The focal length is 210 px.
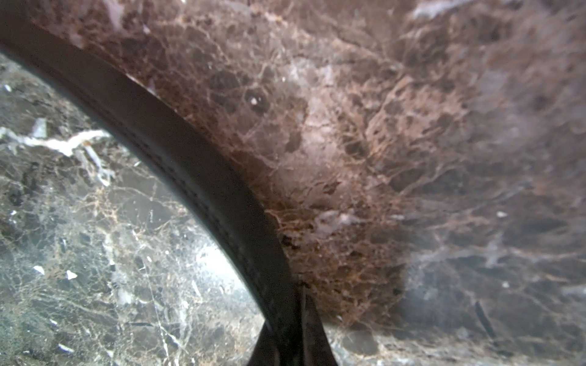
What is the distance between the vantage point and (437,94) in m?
0.068

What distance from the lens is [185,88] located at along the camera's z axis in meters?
0.086

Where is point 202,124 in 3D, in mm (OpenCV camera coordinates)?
(-37, -25, 88)

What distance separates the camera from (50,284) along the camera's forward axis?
0.448 feet

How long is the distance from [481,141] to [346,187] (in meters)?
0.045

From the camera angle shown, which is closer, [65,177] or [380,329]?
[380,329]

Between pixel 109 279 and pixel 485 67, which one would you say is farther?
pixel 109 279

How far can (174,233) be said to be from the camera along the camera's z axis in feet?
0.341

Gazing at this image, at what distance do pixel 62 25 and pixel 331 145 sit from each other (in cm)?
13.1

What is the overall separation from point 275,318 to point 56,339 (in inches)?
7.68

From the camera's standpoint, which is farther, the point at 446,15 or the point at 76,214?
the point at 76,214

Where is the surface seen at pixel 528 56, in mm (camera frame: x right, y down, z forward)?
(71, -36, 61)

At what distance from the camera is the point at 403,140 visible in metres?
0.073

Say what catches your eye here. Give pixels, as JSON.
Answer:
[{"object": "belt", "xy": [190, 165]}]

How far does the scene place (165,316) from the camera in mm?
118

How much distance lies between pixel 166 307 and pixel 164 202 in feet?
0.194

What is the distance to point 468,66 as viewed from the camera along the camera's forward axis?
0.211 feet

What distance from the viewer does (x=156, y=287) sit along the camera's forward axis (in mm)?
115
